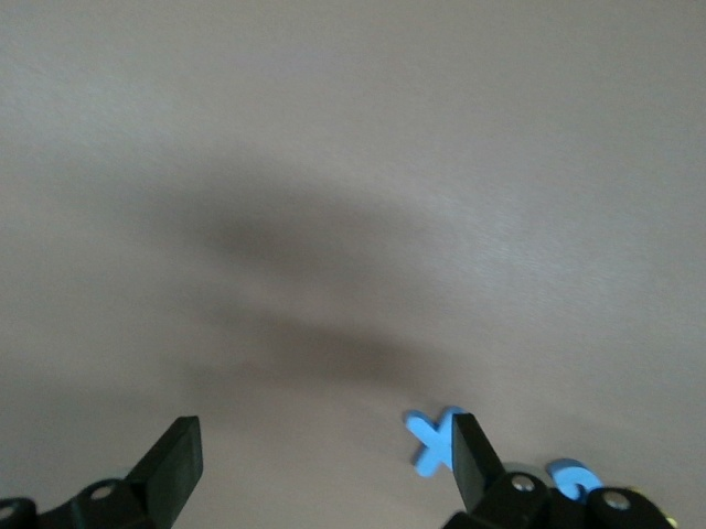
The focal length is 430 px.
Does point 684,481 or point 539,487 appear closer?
point 539,487

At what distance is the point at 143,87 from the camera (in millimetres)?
210

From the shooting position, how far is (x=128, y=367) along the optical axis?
0.222m

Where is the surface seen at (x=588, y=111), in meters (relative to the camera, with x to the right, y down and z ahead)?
(0.110, -0.073, 0.200)

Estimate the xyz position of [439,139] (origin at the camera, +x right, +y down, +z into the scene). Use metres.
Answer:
(0.040, -0.061, 0.204)

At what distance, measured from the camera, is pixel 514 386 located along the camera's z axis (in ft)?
0.694

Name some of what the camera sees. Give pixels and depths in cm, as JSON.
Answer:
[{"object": "flat blue X-shaped letter", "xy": [431, 439], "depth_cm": 21.2}]

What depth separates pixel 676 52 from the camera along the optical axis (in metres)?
0.196

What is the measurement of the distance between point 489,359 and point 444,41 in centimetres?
15.5

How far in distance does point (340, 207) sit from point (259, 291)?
0.191 ft

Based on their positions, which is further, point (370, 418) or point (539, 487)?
point (370, 418)

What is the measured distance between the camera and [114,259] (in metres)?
0.218

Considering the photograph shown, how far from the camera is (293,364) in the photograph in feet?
0.712

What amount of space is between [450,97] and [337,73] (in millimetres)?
56

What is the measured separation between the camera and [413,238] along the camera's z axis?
8.21 inches

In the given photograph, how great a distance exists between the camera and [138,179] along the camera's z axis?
0.214 meters

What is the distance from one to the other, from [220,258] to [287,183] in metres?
0.051

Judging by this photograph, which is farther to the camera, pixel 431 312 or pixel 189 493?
pixel 431 312
